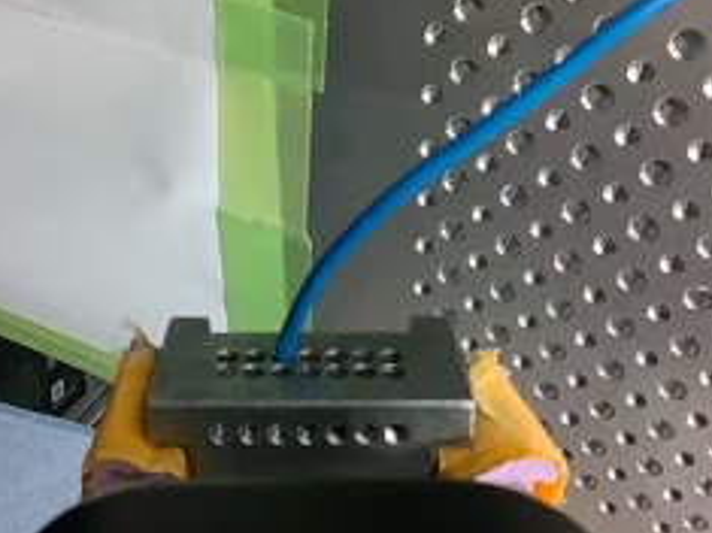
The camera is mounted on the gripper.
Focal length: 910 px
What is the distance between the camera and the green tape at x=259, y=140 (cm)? Depth: 33.6 cm.
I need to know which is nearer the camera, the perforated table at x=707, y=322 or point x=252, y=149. The perforated table at x=707, y=322 is closest.
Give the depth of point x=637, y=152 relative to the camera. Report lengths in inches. Its depth is about 10.7 in.
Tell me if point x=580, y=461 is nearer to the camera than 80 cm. yes
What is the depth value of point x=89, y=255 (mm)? Approximately 435 mm.
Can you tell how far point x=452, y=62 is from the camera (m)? Depth: 0.281 m.
